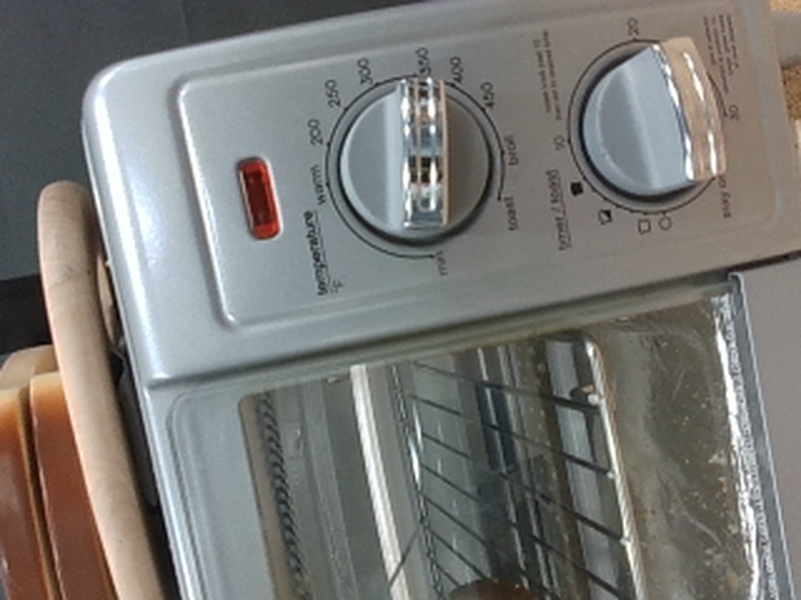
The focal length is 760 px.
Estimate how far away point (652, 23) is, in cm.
19.5
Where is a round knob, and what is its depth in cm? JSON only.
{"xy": [652, 133], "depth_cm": 18.5}
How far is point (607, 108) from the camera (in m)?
0.19
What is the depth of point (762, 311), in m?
0.20
